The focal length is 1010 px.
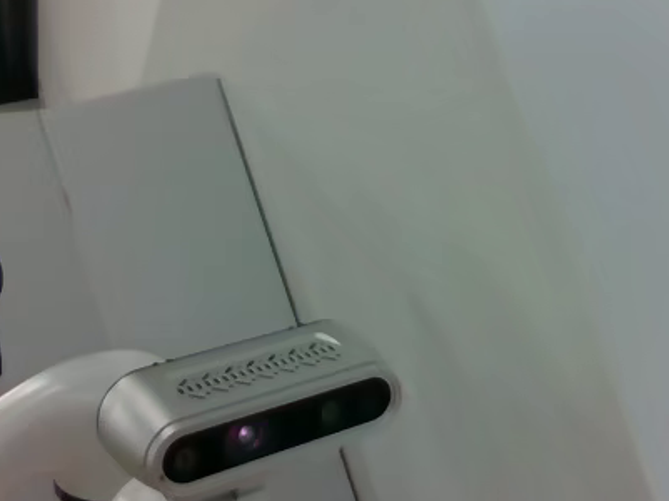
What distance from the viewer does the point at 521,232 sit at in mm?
1027

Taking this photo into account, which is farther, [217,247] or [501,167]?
[217,247]

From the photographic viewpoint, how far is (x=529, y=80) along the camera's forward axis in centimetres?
90.3

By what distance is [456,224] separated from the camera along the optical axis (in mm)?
1150

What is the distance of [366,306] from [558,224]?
577 millimetres

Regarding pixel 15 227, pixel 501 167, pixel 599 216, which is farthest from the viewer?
pixel 15 227

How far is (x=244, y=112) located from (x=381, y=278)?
0.511m

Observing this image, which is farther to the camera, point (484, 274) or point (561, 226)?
point (484, 274)

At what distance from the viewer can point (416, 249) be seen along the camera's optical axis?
4.157 feet

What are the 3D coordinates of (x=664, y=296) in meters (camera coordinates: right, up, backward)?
(0.263, -0.036, -0.788)

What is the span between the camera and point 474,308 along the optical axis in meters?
1.163

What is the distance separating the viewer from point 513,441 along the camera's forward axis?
1156 millimetres

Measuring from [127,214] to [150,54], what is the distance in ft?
1.740

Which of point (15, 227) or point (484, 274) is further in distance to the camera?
point (15, 227)

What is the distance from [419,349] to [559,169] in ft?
1.634

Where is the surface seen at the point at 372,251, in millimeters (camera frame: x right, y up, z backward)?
(53, -1, -1397)

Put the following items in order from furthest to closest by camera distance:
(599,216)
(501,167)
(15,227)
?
(15,227) → (501,167) → (599,216)

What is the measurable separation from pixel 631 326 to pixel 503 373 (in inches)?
12.31

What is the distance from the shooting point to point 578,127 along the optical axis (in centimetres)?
84.9

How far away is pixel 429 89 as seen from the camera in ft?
3.702

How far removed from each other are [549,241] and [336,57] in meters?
0.487

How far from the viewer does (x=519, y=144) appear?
98.7 centimetres

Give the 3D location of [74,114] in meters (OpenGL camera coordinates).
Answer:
(-0.443, 0.232, -1.785)
